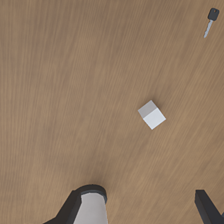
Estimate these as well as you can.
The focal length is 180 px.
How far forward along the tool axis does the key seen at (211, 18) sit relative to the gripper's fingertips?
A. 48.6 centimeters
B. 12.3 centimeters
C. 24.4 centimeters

C.

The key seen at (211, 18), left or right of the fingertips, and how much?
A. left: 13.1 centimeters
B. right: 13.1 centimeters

B.

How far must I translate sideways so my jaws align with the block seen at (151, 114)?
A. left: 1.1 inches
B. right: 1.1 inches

B.

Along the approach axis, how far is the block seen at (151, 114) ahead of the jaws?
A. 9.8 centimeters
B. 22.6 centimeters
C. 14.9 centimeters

B.

